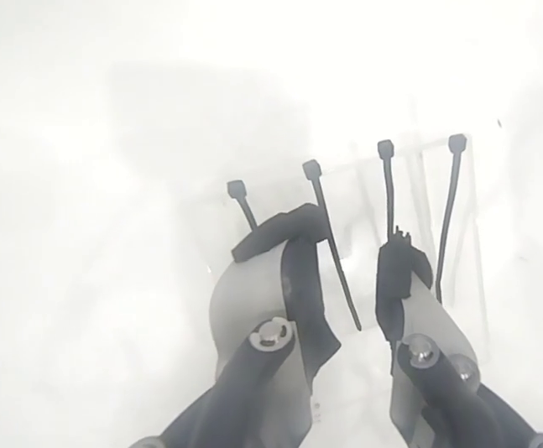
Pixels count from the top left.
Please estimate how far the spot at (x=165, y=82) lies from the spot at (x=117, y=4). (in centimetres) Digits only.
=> 2.6
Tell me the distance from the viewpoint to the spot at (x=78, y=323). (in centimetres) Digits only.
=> 18.2
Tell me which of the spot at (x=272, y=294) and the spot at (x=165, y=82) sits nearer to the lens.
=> spot at (x=272, y=294)
